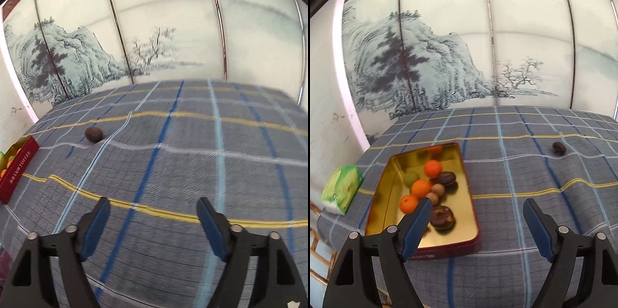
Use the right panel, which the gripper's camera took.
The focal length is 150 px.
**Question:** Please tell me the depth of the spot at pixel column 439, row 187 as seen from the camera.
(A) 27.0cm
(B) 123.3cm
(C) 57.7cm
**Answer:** (A)

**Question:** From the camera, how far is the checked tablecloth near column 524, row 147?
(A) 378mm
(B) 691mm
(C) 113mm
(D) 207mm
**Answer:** (A)

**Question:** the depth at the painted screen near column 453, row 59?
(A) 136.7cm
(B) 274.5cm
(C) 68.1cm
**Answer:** (C)

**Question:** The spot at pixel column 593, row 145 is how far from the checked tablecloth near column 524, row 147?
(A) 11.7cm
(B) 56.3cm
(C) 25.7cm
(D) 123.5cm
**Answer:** (C)

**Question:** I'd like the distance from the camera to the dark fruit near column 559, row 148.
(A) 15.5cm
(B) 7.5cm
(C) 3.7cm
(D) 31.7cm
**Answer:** (D)

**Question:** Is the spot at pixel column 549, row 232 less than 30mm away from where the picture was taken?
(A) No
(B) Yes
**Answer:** (A)

